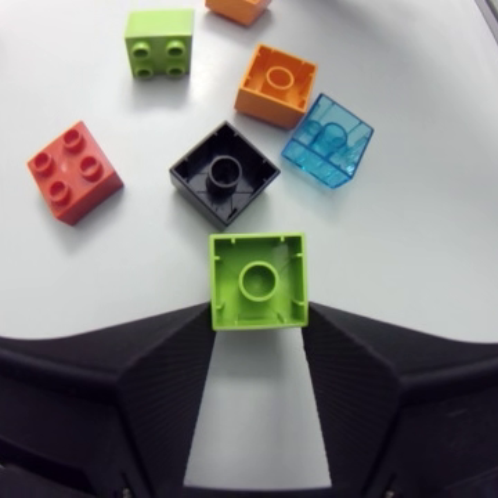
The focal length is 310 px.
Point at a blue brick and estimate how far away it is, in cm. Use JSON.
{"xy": [328, 144], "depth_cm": 13.5}
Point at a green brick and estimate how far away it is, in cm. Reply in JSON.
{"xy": [158, 33], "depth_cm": 11.5}
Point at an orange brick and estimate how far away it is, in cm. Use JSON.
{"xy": [278, 78], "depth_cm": 14.0}
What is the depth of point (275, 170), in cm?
12.3
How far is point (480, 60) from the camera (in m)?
0.219
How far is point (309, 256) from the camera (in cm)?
14.5
